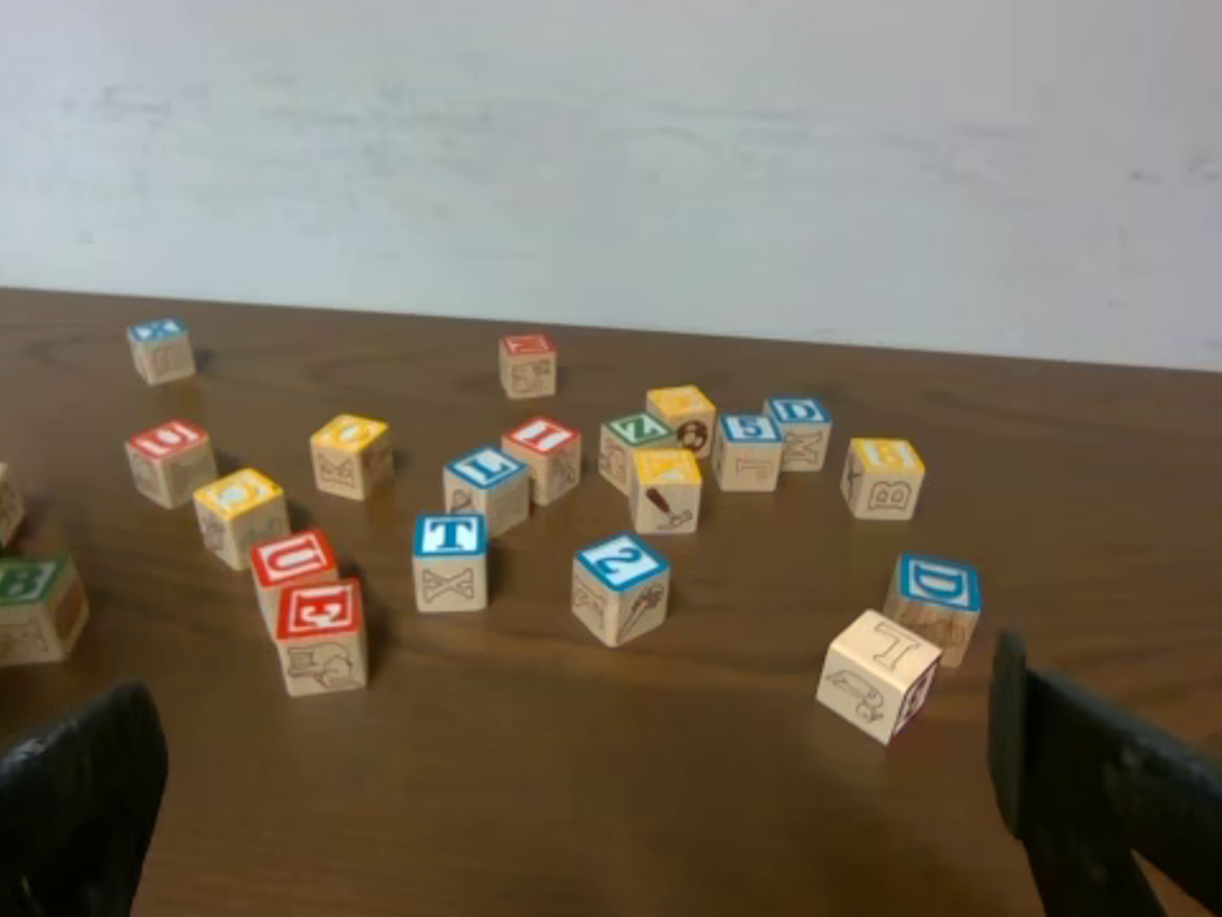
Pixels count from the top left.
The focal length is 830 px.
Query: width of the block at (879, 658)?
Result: About 3.7 centimetres.
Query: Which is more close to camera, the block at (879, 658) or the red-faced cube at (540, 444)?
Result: The block.
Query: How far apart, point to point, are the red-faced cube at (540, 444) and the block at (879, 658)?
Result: About 19.0 centimetres.
